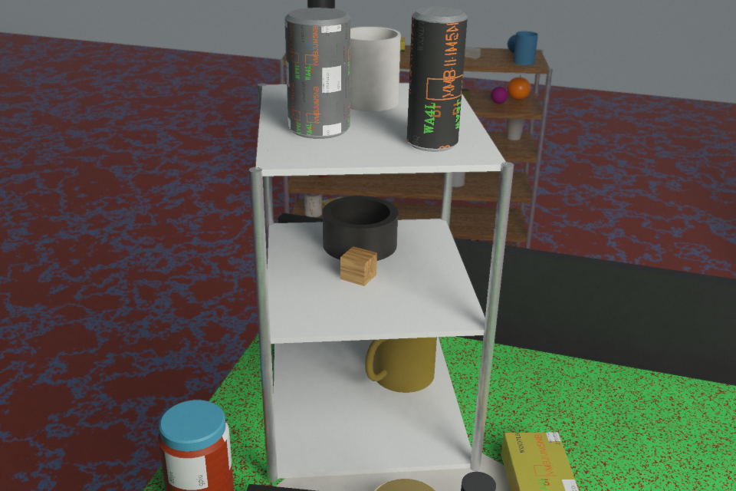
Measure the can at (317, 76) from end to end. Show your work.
Actual span: about 13.1 cm
Opposite edges: (317, 8), (317, 138)
Span in the image = 138 - 8 = 130 px
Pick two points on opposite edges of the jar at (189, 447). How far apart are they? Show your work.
Actual span: about 7.3 cm
Opposite edges: (159, 450), (229, 444)
Span in the image = sqrt((229 - 159)^2 + (450 - 444)^2) = 70 px
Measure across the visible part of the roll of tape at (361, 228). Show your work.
Actual span: about 9.3 cm
Opposite edges: (323, 228), (397, 228)
Span in the image = 397 - 323 = 74 px
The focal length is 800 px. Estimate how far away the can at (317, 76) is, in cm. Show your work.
Depth = focal length * actual span / span in the image = 800 * 13.1 / 130 = 80.6 cm
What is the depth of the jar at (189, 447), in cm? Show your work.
Depth = focal length * actual span / span in the image = 800 * 7.3 / 70 = 83.4 cm
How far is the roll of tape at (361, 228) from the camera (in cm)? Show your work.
Depth = focal length * actual span / span in the image = 800 * 9.3 / 74 = 100.5 cm
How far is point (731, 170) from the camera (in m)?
3.823
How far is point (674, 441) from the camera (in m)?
1.012
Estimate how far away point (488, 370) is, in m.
0.889
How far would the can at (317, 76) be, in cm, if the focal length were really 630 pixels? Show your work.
Depth = focal length * actual span / span in the image = 630 * 13.1 / 130 = 63.5 cm
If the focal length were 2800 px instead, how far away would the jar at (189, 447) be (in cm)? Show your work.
Depth = focal length * actual span / span in the image = 2800 * 7.3 / 70 = 292.0 cm
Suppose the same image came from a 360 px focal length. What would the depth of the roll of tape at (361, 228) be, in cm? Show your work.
Depth = focal length * actual span / span in the image = 360 * 9.3 / 74 = 45.2 cm
